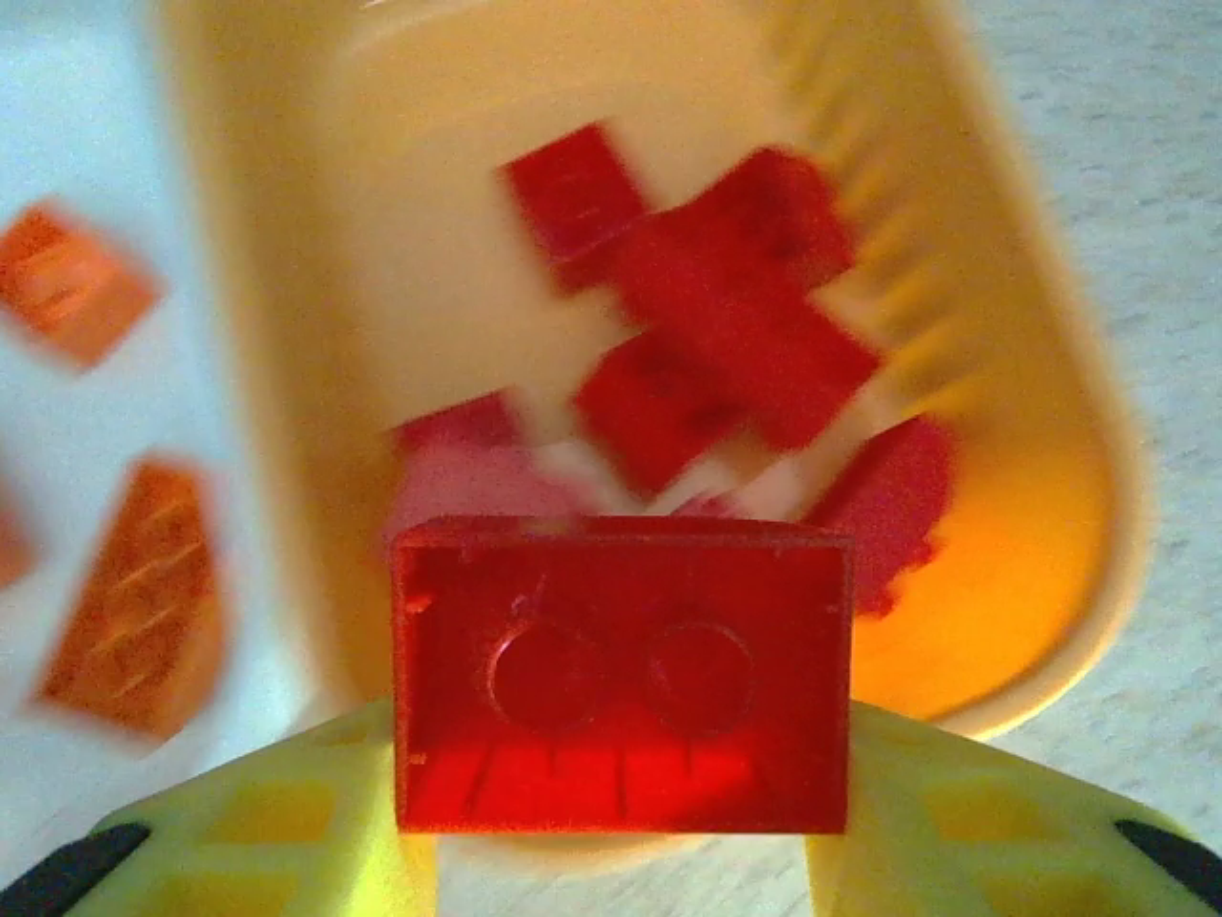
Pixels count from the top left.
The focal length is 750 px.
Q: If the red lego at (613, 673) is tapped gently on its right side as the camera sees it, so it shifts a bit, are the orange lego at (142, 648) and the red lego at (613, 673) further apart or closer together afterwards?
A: closer together
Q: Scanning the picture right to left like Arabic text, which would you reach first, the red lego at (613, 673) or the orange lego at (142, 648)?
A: the red lego
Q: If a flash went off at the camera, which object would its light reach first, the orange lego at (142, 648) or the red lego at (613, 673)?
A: the red lego
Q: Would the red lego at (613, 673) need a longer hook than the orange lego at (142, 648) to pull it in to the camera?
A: no
